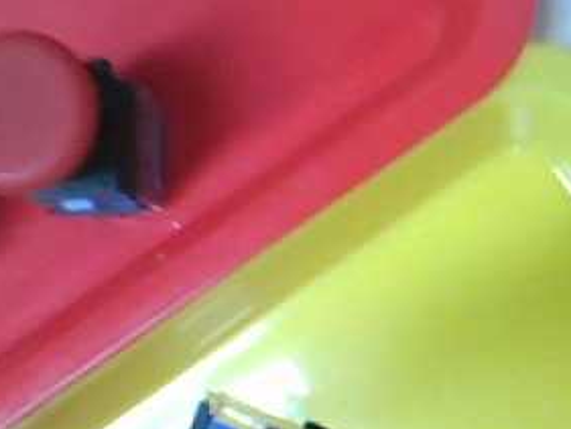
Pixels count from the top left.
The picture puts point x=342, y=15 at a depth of 297 millimetres.
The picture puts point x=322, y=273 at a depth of 291 millimetres.
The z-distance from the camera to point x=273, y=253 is 268 millimetres.
